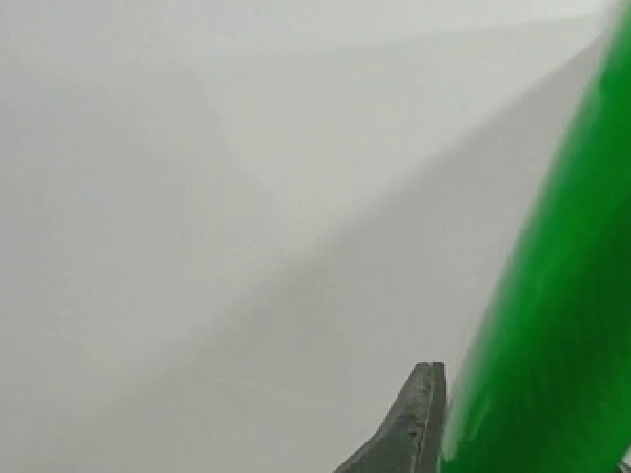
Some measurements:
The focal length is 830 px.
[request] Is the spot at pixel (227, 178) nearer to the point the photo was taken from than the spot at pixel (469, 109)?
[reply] Yes
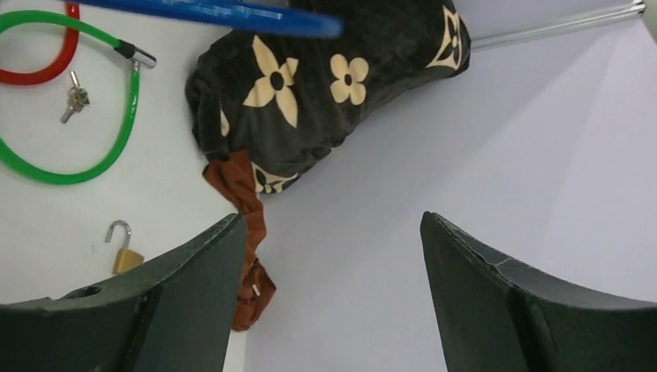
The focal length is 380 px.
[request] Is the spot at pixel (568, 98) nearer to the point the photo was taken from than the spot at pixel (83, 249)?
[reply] No
